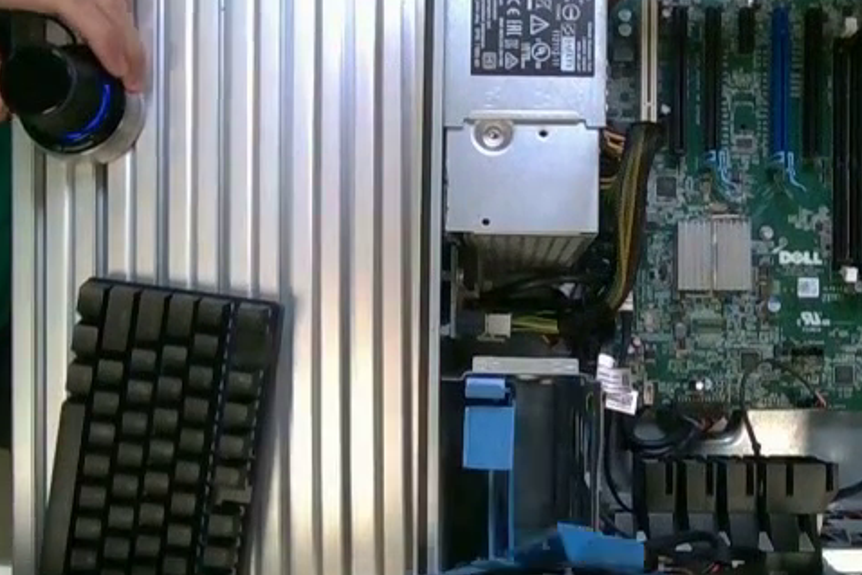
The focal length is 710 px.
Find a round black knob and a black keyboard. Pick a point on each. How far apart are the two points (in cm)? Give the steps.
Round black knob: at (65, 92), depth ~ 39.3 cm
Black keyboard: at (148, 492), depth ~ 41.8 cm
Offset across the image ~ 23.2 cm
Depth offset = 41.8 - 39.3 = 2.5 cm
Total distance = sqrt(offset across the image**2 + depth offset**2) = sqrt(23.2**2 + 2.5**2) = 23.3 cm
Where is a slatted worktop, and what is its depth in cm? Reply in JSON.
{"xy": [339, 170], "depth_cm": 45.3}
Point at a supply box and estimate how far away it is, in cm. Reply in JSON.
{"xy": [525, 58], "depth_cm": 28.4}
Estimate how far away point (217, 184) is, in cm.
45.4
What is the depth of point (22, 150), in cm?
44.9
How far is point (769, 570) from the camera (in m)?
0.341
